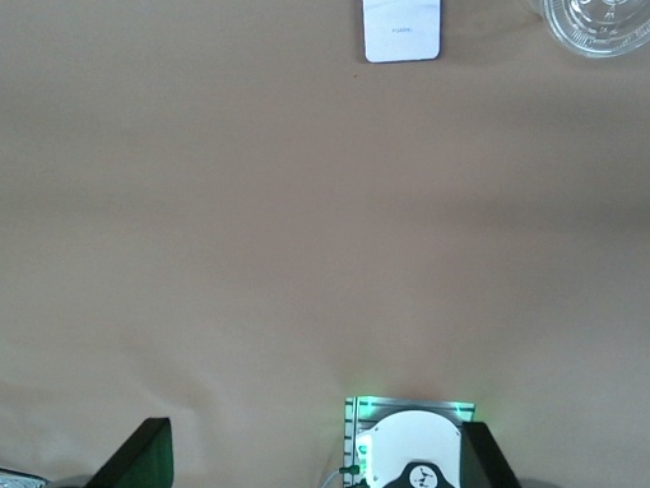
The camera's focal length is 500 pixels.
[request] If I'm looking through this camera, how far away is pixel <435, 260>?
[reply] around 61.6cm
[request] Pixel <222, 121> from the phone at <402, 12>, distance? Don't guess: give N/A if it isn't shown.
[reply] around 22.4cm
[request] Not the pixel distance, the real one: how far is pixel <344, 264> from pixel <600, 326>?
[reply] around 35.6cm
